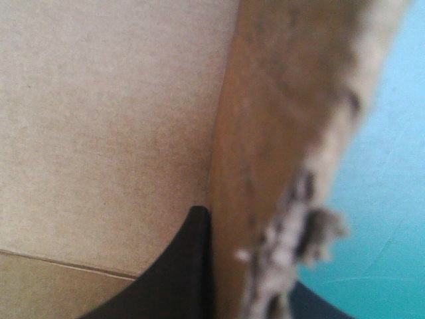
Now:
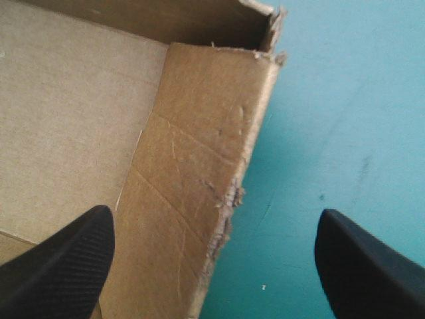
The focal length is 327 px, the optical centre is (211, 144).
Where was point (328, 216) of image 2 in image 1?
on the gripper
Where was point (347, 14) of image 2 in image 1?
out of view
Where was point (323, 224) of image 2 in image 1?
on the gripper
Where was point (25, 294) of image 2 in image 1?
on the gripper
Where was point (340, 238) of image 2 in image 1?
on the gripper
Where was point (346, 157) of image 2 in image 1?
out of view
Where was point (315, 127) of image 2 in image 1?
out of view
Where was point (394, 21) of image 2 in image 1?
out of view
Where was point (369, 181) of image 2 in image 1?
out of view
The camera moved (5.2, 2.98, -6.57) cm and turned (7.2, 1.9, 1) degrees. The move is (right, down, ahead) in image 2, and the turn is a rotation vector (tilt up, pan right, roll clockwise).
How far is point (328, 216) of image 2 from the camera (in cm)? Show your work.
Match in image 1: it moves with the camera, so can't triangulate
Depth ≈ 11.1 cm
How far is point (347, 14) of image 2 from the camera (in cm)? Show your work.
Match in image 1: out of view, so can't triangulate
Depth ≈ 23.1 cm
